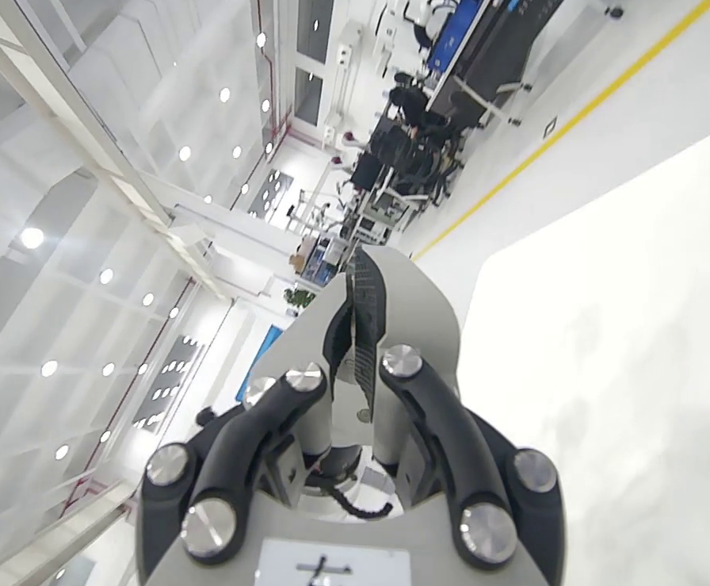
does the point at 58,25 sit further than 6.4 m away from the lens -> nope
In this photo, does the point at 225,131 lie less than 16 m from the point the shot was taken from? -> yep
Estimate the distance from the camera to the point at 127,407. Answer in m. -> 6.80
Find the distance between the point at 639,306 and the camera. Answer in m. -> 0.36
